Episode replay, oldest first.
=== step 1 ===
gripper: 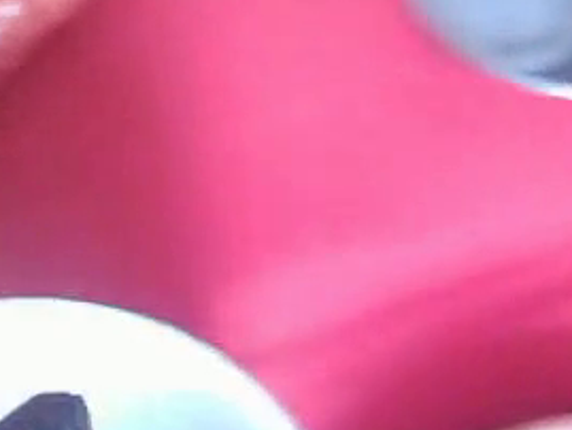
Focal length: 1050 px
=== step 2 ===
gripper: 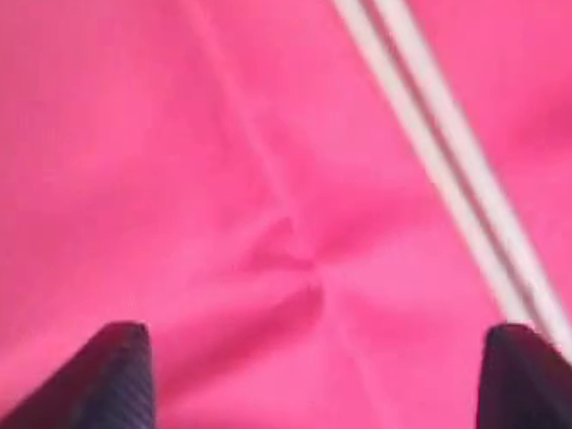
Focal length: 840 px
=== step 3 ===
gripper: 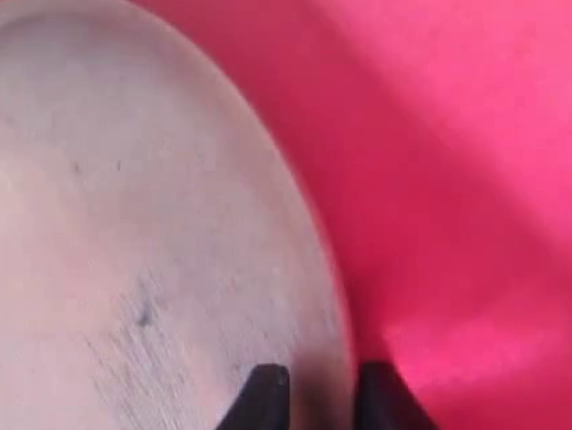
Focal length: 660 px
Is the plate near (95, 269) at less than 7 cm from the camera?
Nope
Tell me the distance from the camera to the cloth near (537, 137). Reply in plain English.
About 9.0 cm from the camera.
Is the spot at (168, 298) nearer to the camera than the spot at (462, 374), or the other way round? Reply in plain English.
The spot at (462, 374) is nearer.
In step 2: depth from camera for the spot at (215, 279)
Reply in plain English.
21.8 cm from the camera.
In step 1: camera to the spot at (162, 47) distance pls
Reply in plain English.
That's 25.3 cm.
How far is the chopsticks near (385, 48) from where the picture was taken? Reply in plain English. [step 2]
About 21.0 cm.
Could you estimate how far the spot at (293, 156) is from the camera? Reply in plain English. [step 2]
21.4 cm, roughly.
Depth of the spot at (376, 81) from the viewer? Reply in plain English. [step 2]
Its depth is about 21.1 cm.
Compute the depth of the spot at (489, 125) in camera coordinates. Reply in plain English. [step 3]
9.3 cm.
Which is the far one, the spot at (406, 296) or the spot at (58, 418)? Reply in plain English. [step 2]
The spot at (406, 296) is more distant.
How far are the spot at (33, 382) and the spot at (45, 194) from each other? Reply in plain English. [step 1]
I'd say 4.4 cm.
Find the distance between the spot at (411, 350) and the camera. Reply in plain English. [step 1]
The spot at (411, 350) sits about 25.7 cm away.
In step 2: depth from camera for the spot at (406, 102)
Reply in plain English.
Somewhere near 21.0 cm.
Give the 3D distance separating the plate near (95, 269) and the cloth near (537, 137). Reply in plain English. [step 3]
They're about 9.1 cm apart.
